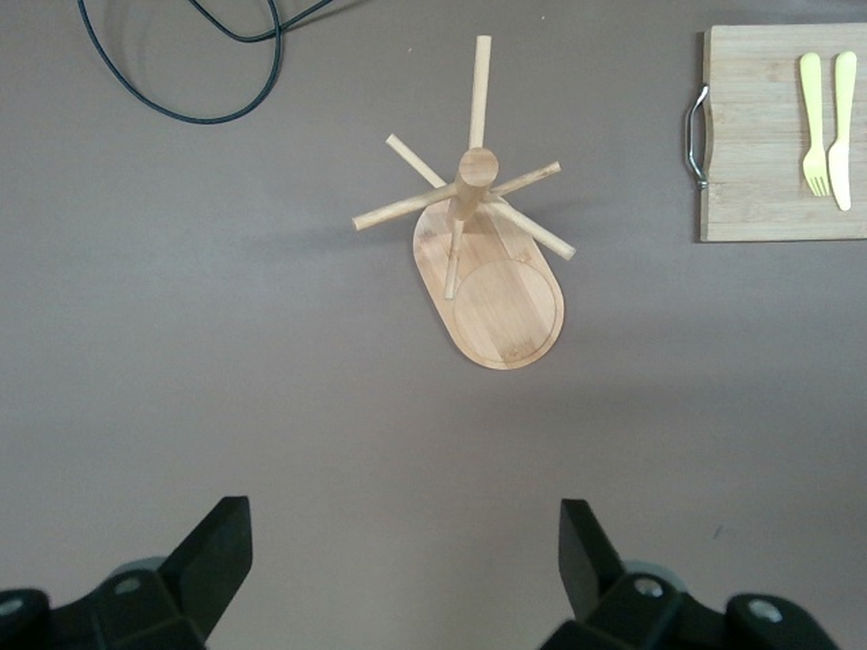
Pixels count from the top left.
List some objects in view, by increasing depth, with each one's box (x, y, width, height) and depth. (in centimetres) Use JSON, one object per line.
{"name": "yellow knife", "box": [828, 51, 28, 160], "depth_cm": 58.1}
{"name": "wooden cutting board", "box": [700, 23, 167, 218], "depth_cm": 59.2}
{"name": "yellow fork", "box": [799, 53, 31, 143], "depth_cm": 59.3}
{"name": "wooden mug rack", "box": [352, 35, 224, 335], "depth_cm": 60.6}

